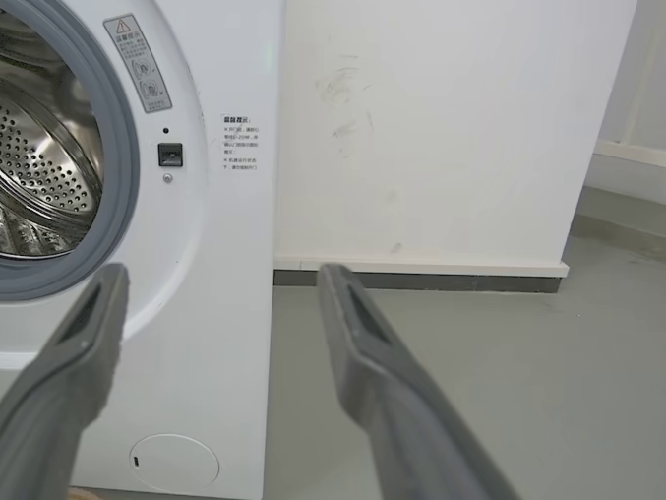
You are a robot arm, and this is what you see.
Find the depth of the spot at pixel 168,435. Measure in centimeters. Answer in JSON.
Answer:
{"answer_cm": 55.7}
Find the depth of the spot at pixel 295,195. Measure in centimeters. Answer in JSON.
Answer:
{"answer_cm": 106.9}
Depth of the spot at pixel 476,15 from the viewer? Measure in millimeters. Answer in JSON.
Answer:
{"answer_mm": 963}
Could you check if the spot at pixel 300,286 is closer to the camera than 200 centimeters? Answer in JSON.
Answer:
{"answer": true}
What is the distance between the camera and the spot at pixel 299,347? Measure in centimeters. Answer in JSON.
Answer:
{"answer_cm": 97.0}
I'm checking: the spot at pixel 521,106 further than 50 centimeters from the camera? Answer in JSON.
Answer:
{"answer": true}
